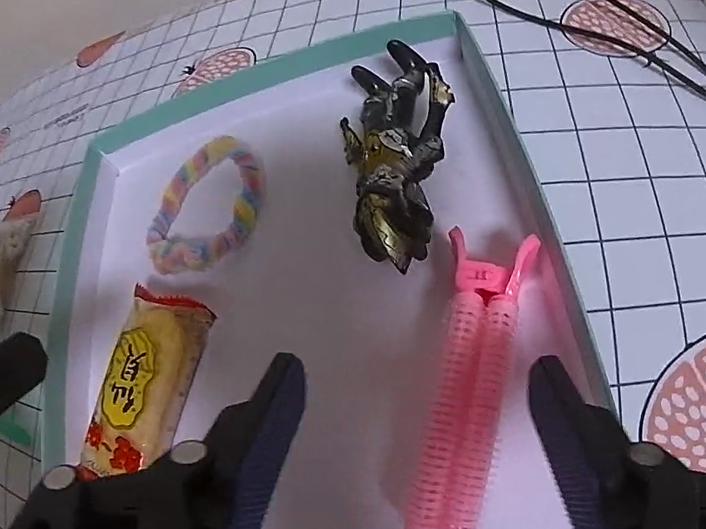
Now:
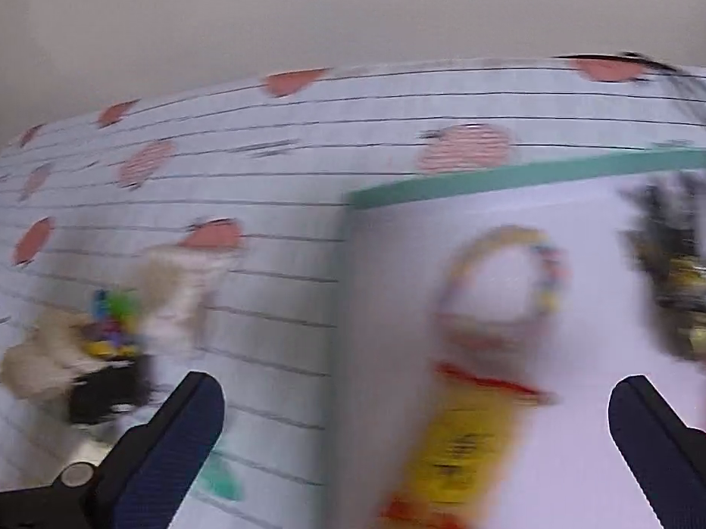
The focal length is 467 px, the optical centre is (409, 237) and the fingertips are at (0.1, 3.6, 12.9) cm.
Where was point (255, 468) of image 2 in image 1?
[39, 412]
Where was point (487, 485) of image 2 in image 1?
[154, 406]
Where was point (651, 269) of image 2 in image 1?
[356, 157]
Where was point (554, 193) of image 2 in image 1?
[277, 97]
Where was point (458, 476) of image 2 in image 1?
[128, 397]
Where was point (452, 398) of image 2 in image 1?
[129, 319]
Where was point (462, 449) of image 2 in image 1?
[129, 370]
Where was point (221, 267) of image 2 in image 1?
[22, 232]
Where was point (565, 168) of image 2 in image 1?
[282, 66]
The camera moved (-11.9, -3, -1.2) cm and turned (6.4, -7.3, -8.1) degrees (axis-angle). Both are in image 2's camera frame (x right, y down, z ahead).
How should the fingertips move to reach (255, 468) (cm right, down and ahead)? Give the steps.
In image 1: (39, 412)
Lens distortion: too large to triangulate
Estimated depth ~ 21.6 cm
Right of the camera ~ -8.2 cm
Down from the camera ~ 12.3 cm
Offset = (right, down, depth) - fingertips = (-8.2, 12.3, 21.6) - (0.1, 3.6, 12.9) = (-8.3, 8.7, 8.7) cm
Would the fingertips close on that exact spot? no
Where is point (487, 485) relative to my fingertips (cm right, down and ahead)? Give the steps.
In image 1: (154, 406)
Lens distortion: too large to triangulate
Estimated depth ~ 16.5 cm
Right of the camera ~ 3.1 cm
Down from the camera ~ 9.9 cm
Offset = (right, down, depth) - fingertips = (3.1, 9.9, 16.5) - (0.1, 3.6, 12.9) = (3.0, 6.3, 3.6) cm
Would the fingertips close on that exact spot? no
